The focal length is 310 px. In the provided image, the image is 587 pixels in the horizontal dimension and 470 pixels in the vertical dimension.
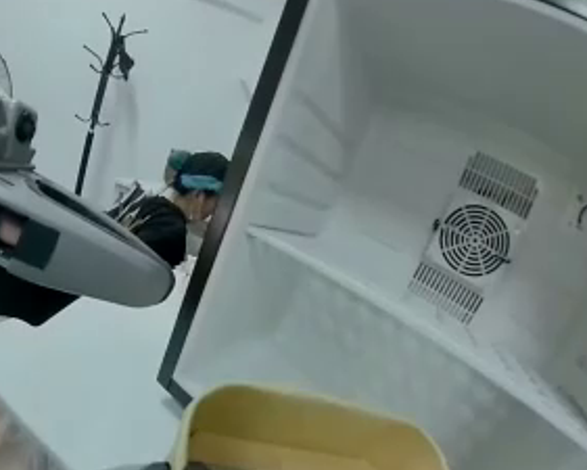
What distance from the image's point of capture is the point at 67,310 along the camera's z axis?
375 mm

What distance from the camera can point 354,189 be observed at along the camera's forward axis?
44.3 cm

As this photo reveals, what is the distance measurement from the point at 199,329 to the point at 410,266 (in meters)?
0.280

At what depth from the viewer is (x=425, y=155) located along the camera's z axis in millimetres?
416

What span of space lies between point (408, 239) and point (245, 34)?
2479mm

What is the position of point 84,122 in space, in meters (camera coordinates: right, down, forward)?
(-1.437, -0.913, 1.962)

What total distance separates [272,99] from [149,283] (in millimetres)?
192

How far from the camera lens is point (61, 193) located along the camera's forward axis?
5.66 inches

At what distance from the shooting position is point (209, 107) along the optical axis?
2.348 metres

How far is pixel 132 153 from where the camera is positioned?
2.174 meters

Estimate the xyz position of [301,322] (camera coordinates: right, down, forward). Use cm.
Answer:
(1.6, 12.8, 46.4)

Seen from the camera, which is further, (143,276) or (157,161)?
(157,161)

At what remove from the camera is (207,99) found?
2.325 m

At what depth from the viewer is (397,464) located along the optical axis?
15.7 centimetres

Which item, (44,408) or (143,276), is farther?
(44,408)

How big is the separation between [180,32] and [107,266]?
2605mm

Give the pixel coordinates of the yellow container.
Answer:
(349, 464)

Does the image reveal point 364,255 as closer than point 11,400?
No
